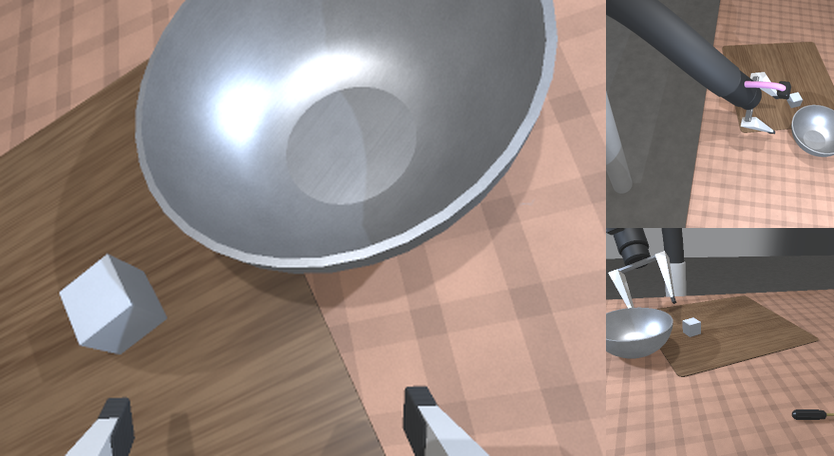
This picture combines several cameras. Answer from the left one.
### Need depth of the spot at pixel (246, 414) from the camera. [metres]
~0.206 m.

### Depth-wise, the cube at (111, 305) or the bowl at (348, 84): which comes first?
The cube.

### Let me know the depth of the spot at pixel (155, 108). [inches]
~8.3 in.

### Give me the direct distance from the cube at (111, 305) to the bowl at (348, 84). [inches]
~5.9 in.

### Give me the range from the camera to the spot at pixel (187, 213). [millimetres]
~192 mm.

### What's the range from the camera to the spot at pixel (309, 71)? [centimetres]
~25.0 cm.

